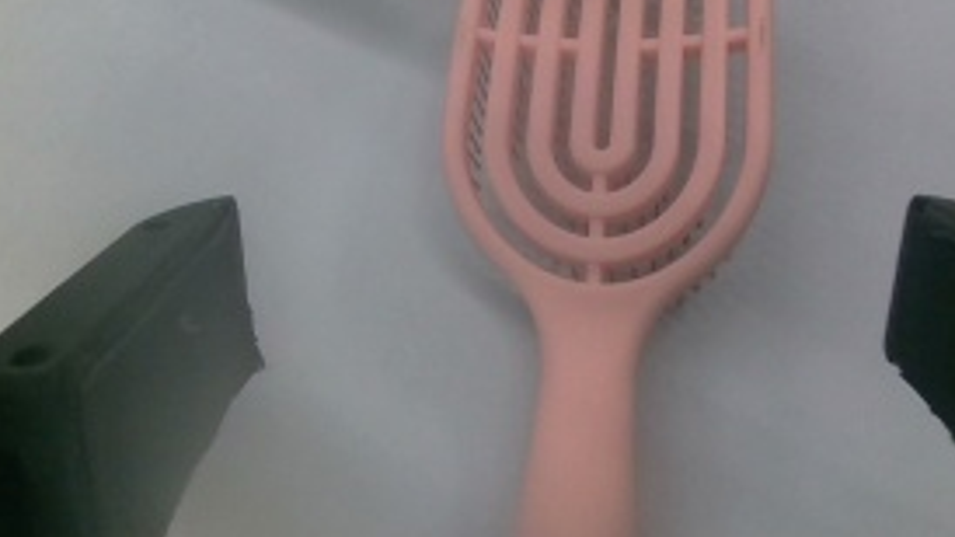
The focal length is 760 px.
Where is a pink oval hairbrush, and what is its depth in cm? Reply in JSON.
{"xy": [611, 67], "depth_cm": 17.7}
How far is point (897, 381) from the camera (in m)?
0.171
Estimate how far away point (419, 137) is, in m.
0.208
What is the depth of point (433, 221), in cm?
19.9
